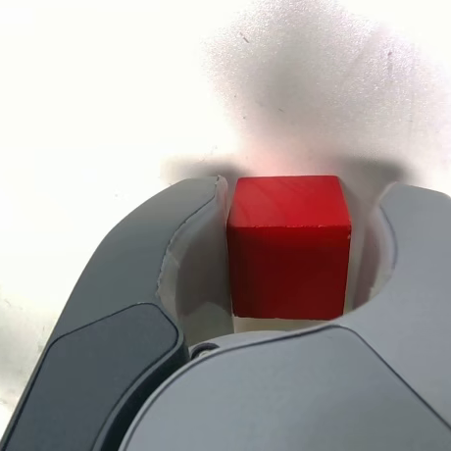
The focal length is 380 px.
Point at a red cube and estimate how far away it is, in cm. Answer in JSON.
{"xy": [288, 225], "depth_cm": 12.0}
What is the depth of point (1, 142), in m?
0.166
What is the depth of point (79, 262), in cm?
19.4
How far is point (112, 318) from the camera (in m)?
0.074
